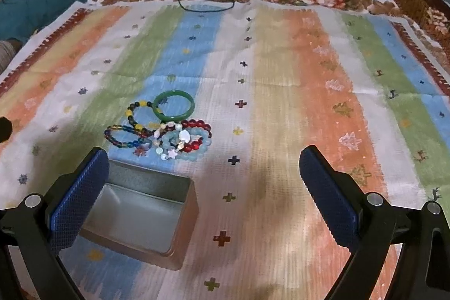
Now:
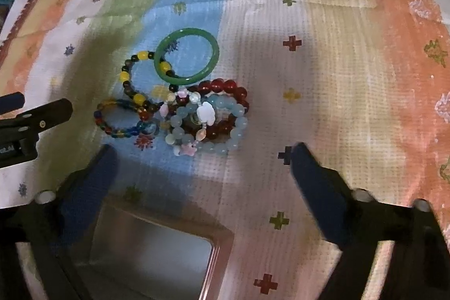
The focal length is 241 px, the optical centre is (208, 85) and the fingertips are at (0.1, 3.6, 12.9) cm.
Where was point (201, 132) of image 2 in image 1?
[180, 145]
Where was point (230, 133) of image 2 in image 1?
[199, 148]
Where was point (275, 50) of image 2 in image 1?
[230, 107]
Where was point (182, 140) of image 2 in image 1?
[168, 148]
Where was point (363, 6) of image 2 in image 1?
[291, 85]
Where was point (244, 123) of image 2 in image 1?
[208, 142]
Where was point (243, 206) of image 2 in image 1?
[205, 189]
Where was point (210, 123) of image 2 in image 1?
[186, 141]
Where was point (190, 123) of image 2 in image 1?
[173, 142]
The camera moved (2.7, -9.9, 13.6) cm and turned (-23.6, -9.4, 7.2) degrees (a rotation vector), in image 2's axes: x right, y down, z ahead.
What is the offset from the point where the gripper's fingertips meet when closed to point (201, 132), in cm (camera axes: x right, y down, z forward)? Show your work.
Match in image 1: (180, 145)
Lens distortion: small
Corrected for the turn = (180, 145) rotated by (23.6, 9.4, -7.2) degrees = (222, 45)
Disparity in y = 45 - 132 = -87 px
Pixels from centre = 45 - 85 = -40 px
Depth = (focal length * move down - pixels from centre * move ahead) / disparity = (241 * (-9.9) - (-40) * 13.6) / (-87) = (-2385.9 - (-544)) / (-87) = -1841.9 / (-87) = 21.2 cm
Right of the camera = (x - centre x) * depth / focal length = (201 - 208) * 21.2 / 241 = -0.6 cm
Down from the camera = (y - centre y) * depth / focal length = (132 - 85) * 21.2 / 241 = 4.1 cm
Offset = (right, down, depth) - fingertips = (-0.6, 4.1, 21.2) - (0.1, 3.6, 12.9) = (-0.7, 0.5, 8.3) cm
Would closing now pinch that exact spot? no
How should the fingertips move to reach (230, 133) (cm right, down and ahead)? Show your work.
Match in image 1: (199, 148)
Lens distortion: small
Corrected for the turn = (199, 148) rotated by (23.6, 9.4, -7.2) degrees = (241, 45)
Disparity in y = 45 - 133 = -88 px
Pixels from centre = 45 - 85 = -40 px
Depth = (focal length * move down - pixels from centre * move ahead) / disparity = (241 * (-9.9) - (-40) * 13.6) / (-88) = (-2385.9 - (-544)) / (-88) = -1841.9 / (-88) = 20.9 cm
Right of the camera = (x - centre x) * depth / focal length = (230 - 208) * 20.9 / 241 = 1.9 cm
Down from the camera = (y - centre y) * depth / focal length = (133 - 85) * 20.9 / 241 = 4.2 cm
Offset = (right, down, depth) - fingertips = (1.9, 4.2, 20.9) - (0.1, 3.6, 12.9) = (1.8, 0.6, 8.0) cm
Would closing now pinch that exact spot? no
